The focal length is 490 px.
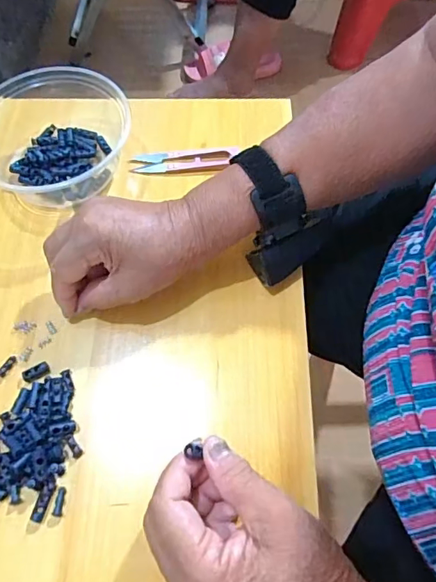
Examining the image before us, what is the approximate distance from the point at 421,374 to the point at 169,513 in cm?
15.9

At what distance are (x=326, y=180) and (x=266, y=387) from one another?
15.6cm

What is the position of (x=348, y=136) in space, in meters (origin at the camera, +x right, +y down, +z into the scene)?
(0.088, -0.106, 0.317)

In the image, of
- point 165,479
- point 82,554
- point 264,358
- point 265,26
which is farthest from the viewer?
point 265,26

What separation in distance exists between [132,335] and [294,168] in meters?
0.175

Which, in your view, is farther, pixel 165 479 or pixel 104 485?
pixel 104 485

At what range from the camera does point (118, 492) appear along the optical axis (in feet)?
1.114

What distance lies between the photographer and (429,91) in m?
0.300

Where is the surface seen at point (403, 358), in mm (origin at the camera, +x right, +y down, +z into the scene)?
(113, 38, 304)

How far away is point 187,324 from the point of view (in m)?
0.382

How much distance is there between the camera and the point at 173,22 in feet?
3.955

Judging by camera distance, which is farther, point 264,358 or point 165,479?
point 264,358

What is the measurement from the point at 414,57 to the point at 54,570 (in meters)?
0.398

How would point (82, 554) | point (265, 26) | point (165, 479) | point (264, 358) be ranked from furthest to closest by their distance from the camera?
point (265, 26) > point (264, 358) > point (82, 554) > point (165, 479)

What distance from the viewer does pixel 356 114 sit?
312 mm

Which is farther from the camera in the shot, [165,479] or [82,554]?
[82,554]

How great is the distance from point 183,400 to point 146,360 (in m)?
0.040

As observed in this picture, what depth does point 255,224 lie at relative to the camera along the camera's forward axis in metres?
0.348

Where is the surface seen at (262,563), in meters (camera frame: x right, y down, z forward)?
(0.022, 0.133, 0.260)

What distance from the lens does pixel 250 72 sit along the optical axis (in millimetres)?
1064

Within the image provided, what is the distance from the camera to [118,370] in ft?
1.209

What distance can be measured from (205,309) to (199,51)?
3.217 feet

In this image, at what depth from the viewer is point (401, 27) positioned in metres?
1.090
